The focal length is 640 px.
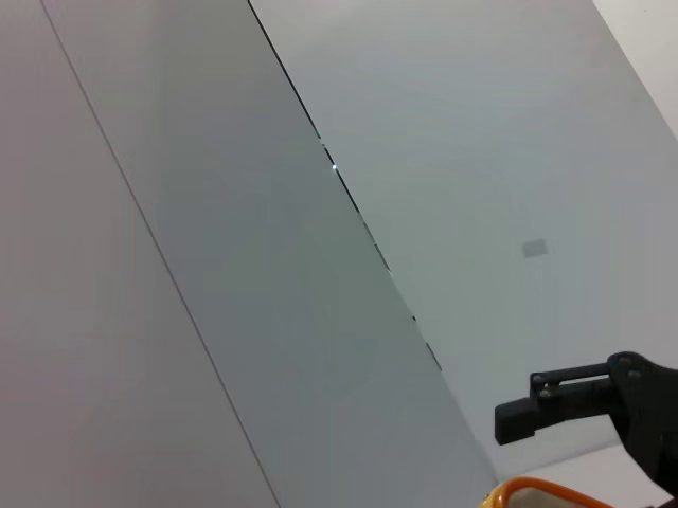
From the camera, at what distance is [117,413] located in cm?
49.1

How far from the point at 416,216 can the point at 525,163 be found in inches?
6.32

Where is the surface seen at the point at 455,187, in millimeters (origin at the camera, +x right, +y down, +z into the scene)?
(166, -94, 872)

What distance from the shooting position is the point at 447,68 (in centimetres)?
85.5

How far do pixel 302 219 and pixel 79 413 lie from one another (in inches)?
16.05

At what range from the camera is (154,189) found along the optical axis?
0.630m

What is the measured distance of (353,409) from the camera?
71.9 cm

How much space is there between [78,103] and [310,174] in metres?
0.347

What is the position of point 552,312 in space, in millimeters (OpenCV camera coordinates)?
(284, 72, 835)

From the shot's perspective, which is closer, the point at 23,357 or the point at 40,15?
the point at 23,357

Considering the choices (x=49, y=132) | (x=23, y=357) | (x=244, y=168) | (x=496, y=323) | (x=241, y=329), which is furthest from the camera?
(x=496, y=323)

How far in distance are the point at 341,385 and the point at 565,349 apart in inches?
12.20

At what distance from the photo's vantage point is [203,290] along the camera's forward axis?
62.4 centimetres

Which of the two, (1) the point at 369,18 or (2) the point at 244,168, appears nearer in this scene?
(2) the point at 244,168

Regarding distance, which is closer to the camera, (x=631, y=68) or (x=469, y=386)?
(x=631, y=68)

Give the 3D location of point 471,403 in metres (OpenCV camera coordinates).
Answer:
(0.193, 0.203, 0.893)

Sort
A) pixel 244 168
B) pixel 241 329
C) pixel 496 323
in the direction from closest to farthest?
1. pixel 241 329
2. pixel 244 168
3. pixel 496 323

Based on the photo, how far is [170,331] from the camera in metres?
0.566

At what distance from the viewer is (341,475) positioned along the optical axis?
2.143 ft

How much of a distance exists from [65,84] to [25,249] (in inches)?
7.28

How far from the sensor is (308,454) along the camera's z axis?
63.2 centimetres

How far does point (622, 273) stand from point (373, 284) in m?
0.309

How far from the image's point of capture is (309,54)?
0.933 m
